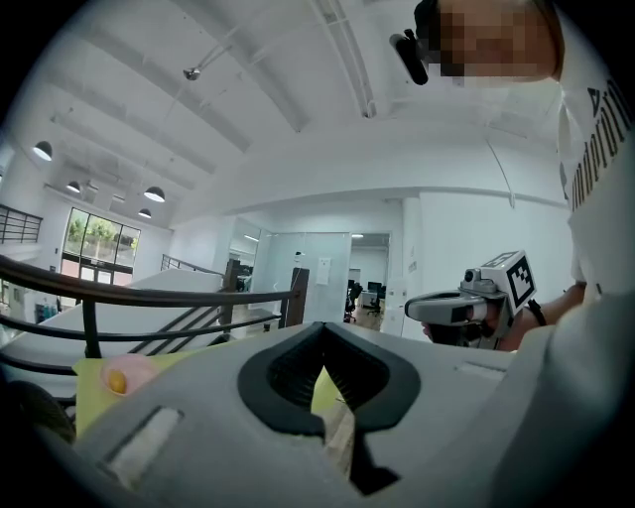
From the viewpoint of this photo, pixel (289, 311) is 1.58 m away.
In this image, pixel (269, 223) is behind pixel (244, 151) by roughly 1.56 m.
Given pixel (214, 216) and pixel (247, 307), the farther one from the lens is pixel (247, 307).
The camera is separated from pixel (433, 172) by 1.21 m.
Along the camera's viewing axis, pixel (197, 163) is 3.07 m out.
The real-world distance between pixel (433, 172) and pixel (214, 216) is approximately 4.20 m.
